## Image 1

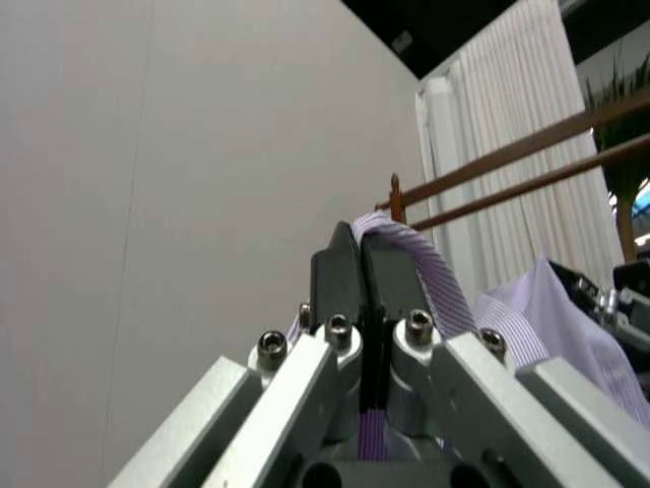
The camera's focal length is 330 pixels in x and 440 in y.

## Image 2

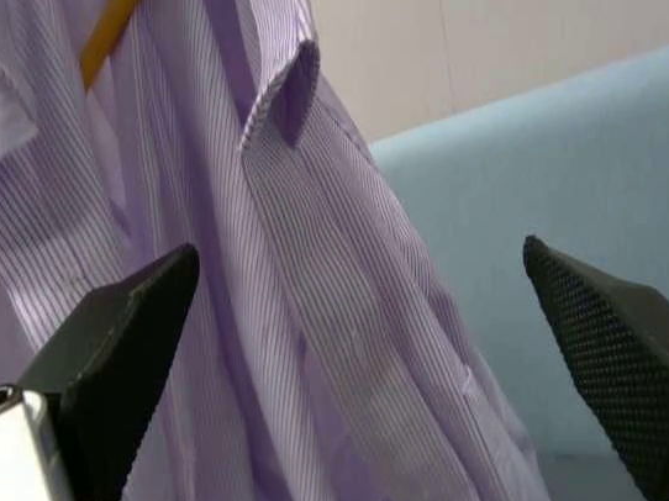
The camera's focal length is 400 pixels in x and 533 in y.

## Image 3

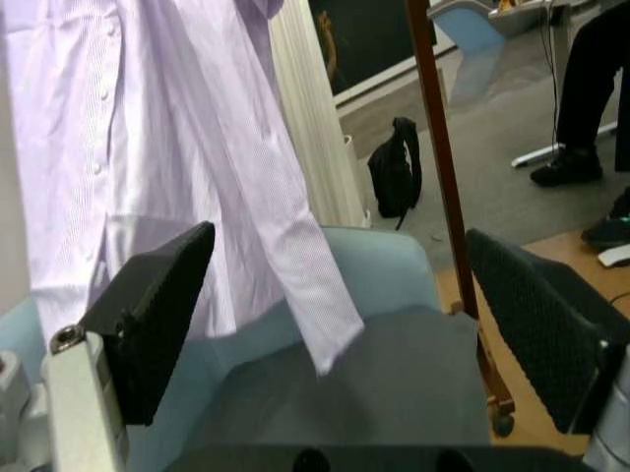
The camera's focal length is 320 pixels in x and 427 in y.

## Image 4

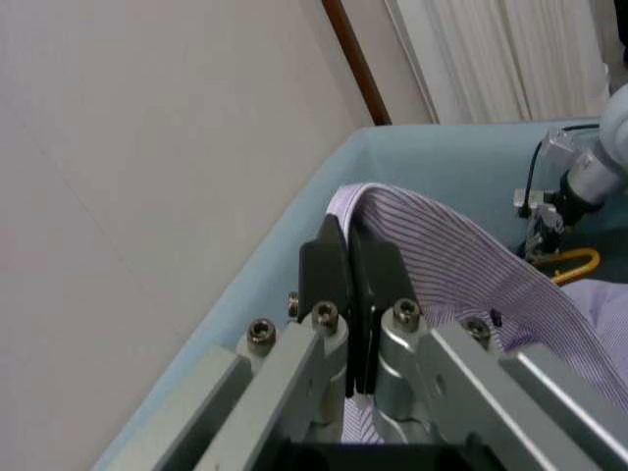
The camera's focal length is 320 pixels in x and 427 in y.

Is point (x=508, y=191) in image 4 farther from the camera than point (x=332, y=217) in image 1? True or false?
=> False
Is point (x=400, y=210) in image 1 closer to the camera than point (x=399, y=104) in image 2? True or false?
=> False
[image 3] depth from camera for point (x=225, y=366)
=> 33.5 inches
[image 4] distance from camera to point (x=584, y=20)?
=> 36.7 inches
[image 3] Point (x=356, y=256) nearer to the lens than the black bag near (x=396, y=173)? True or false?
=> True
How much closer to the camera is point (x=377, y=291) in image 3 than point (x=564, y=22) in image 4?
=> 11.0 inches
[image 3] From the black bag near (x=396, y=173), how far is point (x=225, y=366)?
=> 54.5 inches
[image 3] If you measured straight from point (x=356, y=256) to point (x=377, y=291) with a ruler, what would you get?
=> 2.9 inches
